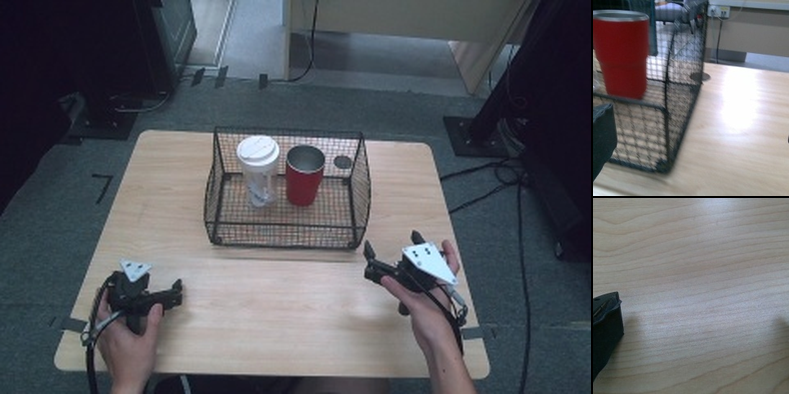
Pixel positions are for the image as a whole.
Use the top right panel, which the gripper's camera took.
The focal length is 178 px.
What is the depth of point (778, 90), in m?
0.371
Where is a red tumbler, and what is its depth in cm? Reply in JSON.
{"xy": [621, 52], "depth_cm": 24.9}
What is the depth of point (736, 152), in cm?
23.2
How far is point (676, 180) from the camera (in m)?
0.199
